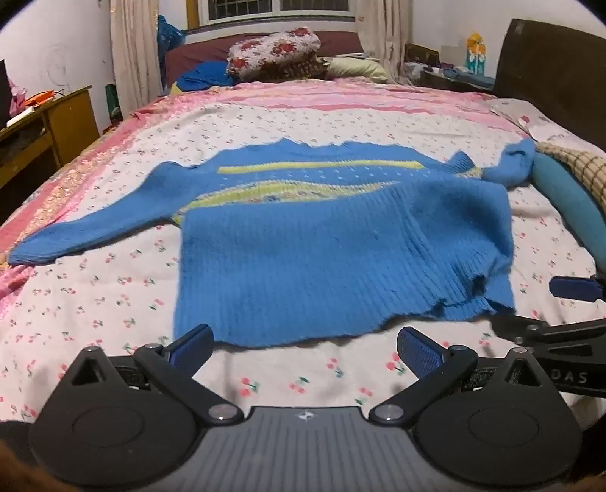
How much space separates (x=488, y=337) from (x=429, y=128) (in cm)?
56.3

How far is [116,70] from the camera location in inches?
56.57

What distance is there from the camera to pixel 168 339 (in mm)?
197

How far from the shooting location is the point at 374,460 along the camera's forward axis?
4.4cm

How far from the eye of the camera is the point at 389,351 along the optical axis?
0.194 meters

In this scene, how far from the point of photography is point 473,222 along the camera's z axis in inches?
9.96

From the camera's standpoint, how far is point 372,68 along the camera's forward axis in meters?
1.434

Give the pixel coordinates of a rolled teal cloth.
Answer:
(568, 208)

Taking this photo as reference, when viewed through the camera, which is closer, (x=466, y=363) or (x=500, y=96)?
(x=466, y=363)

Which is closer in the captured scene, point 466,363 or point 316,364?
point 466,363

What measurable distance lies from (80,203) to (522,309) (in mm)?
635

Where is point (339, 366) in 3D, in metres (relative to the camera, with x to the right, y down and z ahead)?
(0.024, 0.073, 0.189)

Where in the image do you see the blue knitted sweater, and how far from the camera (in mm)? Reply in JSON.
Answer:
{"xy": [322, 257], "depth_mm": 241}

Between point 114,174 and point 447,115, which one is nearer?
point 114,174

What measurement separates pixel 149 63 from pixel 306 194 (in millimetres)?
2283

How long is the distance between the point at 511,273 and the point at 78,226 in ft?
1.759

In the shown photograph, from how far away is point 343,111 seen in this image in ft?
2.079

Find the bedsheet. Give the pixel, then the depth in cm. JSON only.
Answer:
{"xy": [114, 303], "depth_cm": 22.1}

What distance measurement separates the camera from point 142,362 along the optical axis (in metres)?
0.078

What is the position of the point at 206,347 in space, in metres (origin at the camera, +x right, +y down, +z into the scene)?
(-0.047, 0.041, 0.126)
